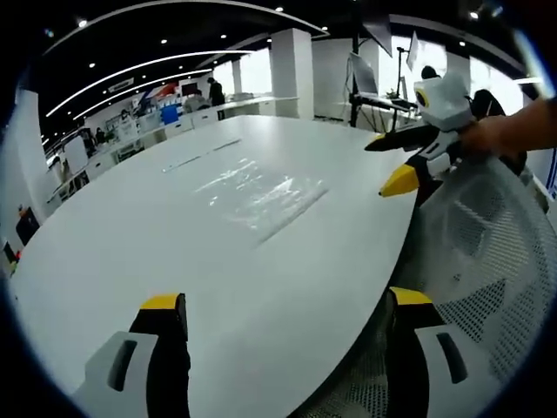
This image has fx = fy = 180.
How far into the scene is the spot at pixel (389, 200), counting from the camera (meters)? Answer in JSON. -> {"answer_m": 0.290}
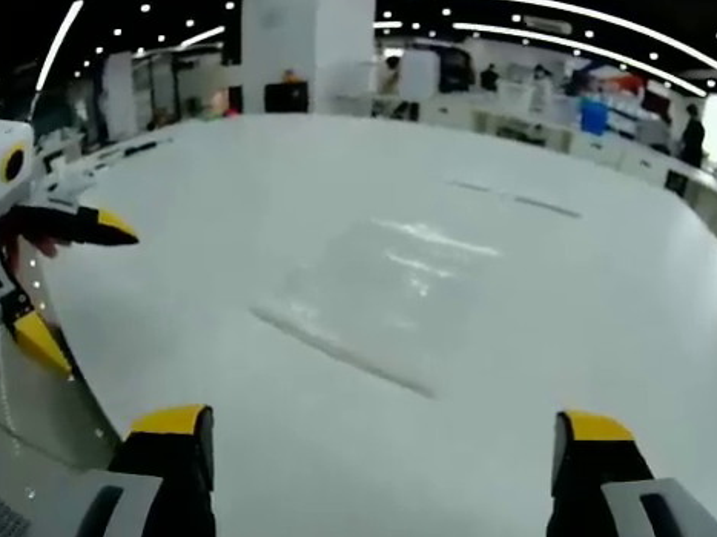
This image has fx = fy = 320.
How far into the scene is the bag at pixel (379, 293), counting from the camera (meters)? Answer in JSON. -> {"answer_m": 0.286}
